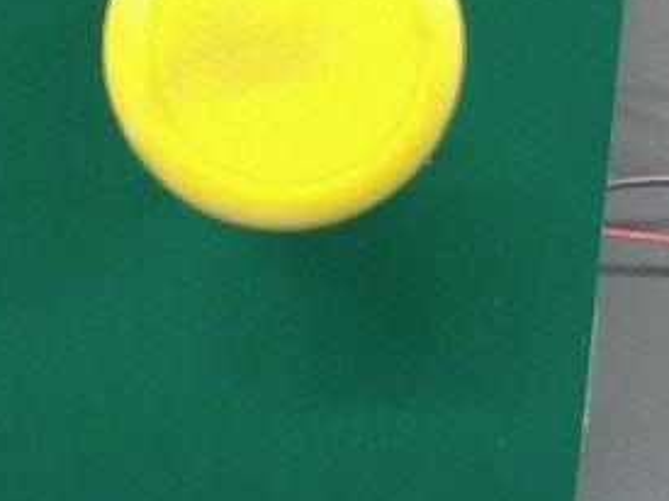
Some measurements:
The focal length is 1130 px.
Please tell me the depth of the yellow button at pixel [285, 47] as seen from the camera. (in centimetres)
The yellow button at pixel [285, 47] sits about 14.8 centimetres away.

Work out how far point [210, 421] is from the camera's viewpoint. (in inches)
It's roughly 7.8 inches from the lens.

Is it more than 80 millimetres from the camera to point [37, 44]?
Yes

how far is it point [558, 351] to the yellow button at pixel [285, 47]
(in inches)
Around 3.3 inches.

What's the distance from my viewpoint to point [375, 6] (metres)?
Depth: 0.149 metres.

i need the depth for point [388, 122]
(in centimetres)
Depth: 15.2 centimetres.

